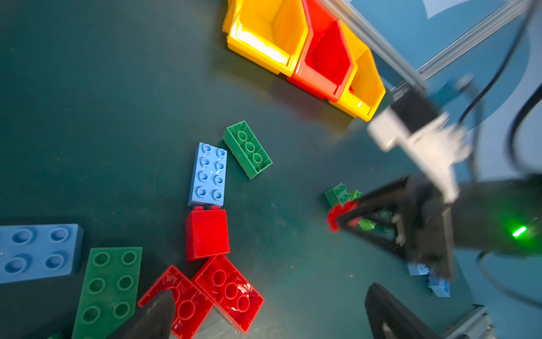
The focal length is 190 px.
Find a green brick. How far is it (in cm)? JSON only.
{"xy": [106, 307], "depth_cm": 12.6}
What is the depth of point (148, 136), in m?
0.194
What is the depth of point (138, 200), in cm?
17.2
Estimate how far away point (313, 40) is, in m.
0.435
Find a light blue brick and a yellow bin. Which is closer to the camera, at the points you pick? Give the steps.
Light blue brick: pixel (207, 185), depth ≈ 19.2 cm
Yellow bin: pixel (266, 28), depth ≈ 37.0 cm
Depths: 19.2 < 37.0
Answer: light blue brick
